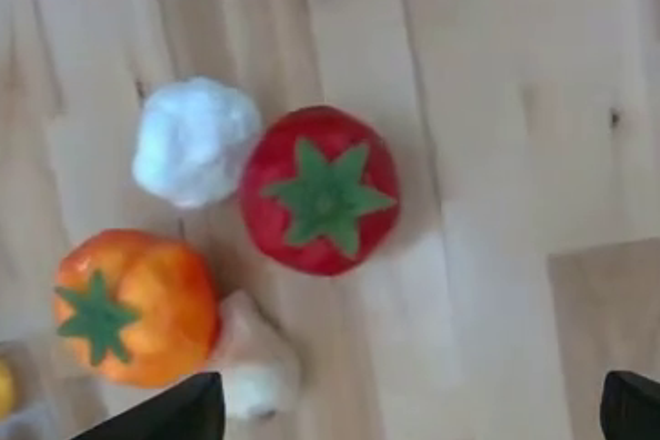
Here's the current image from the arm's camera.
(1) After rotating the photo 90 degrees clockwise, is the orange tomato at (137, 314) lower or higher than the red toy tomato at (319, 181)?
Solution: higher
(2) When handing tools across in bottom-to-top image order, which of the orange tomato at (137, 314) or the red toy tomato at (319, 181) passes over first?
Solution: the orange tomato
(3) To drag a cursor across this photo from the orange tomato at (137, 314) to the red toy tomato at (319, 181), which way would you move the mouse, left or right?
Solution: right
